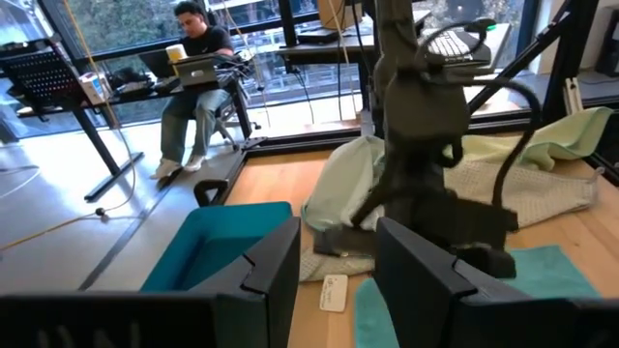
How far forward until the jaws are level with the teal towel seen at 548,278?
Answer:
9.3in
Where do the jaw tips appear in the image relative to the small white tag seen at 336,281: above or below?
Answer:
above
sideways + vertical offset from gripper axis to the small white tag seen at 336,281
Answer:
right by 0.9in, down by 9.5in
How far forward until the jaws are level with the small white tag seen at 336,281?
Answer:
10.9in
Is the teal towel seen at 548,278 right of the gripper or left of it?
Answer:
right
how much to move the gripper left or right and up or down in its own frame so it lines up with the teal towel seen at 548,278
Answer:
right by 11.6in, down by 8.1in
